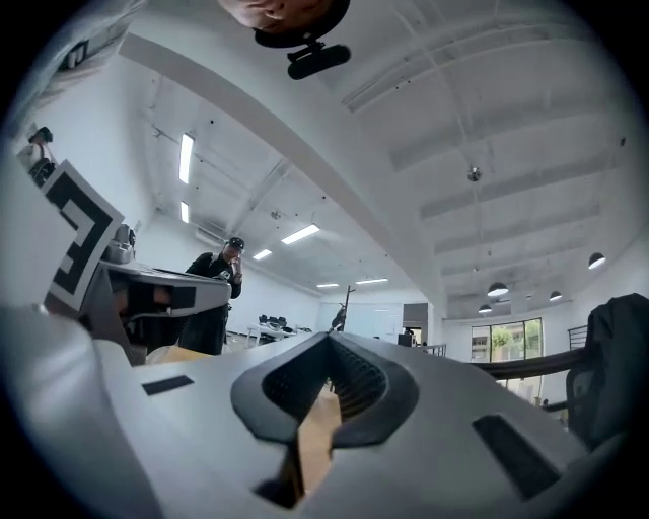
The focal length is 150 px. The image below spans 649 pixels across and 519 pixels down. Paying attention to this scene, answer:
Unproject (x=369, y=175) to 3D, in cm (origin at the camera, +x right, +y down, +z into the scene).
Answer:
(43.2, -83.4, 140.5)

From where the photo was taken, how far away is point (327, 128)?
103.1 cm

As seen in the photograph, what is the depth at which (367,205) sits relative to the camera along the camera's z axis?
122.8cm

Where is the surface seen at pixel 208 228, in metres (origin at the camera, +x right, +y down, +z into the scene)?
(-4.098, -1.041, 4.497)

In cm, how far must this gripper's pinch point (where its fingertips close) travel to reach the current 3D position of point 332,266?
580.1

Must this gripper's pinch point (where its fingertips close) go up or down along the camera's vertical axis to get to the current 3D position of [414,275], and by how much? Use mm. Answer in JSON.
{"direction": "down", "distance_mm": 222}

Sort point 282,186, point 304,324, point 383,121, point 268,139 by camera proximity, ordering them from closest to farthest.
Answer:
point 268,139
point 383,121
point 282,186
point 304,324

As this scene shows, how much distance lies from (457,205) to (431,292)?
1.976 m

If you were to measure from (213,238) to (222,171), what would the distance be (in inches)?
119.62

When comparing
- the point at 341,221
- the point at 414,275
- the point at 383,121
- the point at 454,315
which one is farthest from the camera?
the point at 454,315

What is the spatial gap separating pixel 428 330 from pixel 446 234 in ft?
9.510

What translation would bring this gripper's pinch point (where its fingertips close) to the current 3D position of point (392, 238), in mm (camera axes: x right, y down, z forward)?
(717, -266, 1454)

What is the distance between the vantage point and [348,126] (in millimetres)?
1332

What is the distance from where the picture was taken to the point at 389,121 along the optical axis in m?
1.553

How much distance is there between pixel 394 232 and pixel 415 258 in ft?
2.630

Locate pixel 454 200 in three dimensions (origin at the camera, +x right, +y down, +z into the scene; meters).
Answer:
(2.459, -1.123, 2.335)

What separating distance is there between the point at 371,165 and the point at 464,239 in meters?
3.454

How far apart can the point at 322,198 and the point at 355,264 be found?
2.965 meters

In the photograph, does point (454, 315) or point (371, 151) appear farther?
point (454, 315)

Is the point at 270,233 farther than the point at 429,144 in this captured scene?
Yes

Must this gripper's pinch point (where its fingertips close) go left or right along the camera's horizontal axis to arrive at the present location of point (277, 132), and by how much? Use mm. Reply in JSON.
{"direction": "left", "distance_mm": 301}

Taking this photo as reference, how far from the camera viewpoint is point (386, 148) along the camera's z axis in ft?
6.320

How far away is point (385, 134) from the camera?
5.700 ft

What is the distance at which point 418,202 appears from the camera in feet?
8.687

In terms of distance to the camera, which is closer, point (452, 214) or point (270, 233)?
point (452, 214)

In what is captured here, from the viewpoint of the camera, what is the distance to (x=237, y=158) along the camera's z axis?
228.6cm

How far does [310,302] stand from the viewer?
6.970 m
